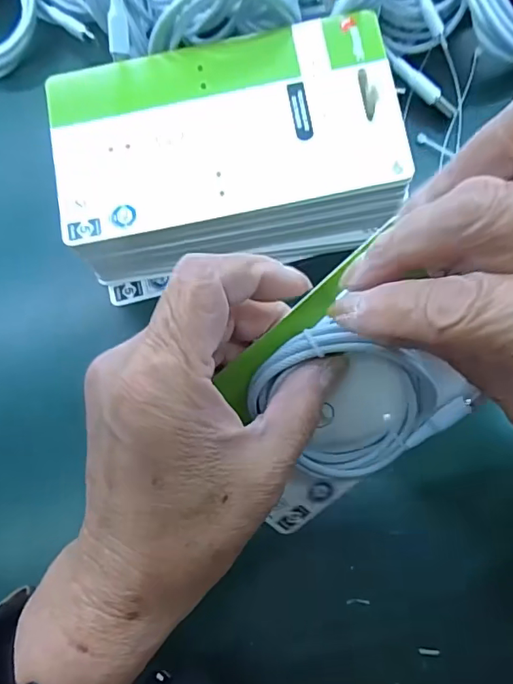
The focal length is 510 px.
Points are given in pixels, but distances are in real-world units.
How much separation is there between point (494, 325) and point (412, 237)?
40mm

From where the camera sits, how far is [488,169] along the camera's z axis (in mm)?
167

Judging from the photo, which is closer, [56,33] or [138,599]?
[138,599]

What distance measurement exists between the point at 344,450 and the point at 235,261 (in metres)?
0.11

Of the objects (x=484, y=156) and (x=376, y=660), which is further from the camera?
(x=376, y=660)

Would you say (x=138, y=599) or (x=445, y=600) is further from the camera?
(x=445, y=600)

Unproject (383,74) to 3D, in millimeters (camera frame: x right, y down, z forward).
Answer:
(65, -133, 289)

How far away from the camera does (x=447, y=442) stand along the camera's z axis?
27.8 cm

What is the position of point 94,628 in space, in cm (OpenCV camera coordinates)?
(-5.9, 10.4, 17.0)

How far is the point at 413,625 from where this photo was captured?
251mm

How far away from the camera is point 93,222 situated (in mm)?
272

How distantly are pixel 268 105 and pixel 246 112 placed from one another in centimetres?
1.2

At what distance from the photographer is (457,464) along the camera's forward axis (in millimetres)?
275

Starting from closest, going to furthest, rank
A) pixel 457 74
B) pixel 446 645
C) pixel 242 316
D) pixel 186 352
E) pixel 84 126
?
1. pixel 186 352
2. pixel 242 316
3. pixel 446 645
4. pixel 84 126
5. pixel 457 74

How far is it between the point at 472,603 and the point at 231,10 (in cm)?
33.9

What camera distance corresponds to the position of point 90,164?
28.1 centimetres

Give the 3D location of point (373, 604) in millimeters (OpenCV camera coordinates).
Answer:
(63, 141, 256)

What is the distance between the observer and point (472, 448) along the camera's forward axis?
27.6cm

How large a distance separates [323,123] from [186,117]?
7.1 cm

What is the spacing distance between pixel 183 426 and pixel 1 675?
12.1cm

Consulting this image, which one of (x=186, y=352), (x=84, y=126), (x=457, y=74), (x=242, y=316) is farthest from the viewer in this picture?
(x=457, y=74)

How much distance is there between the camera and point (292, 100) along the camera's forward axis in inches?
11.30

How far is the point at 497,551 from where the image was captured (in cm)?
25.9
